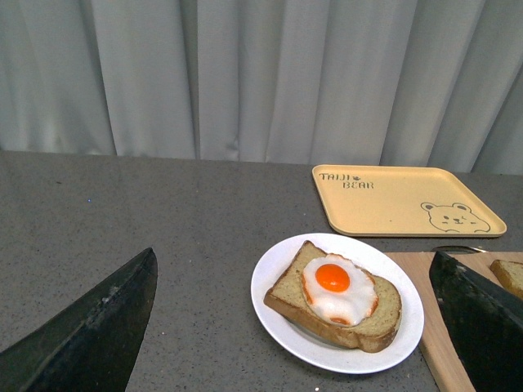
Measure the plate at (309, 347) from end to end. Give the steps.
Actual size ≈ 19.9 cm
Endpoints: (257, 263), (418, 343)
Apparent size = √((418 − 257)² + (343 − 263)²) = 180 px
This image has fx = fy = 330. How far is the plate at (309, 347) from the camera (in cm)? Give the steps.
Depth = focal length × actual size / apparent size = 330 × 19.9 / 180 = 36.5 cm
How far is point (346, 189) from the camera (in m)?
0.654
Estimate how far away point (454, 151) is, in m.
0.737
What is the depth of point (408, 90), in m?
0.650
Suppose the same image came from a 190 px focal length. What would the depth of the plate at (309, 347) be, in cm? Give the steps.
Depth = focal length × actual size / apparent size = 190 × 19.9 / 180 = 21.0 cm
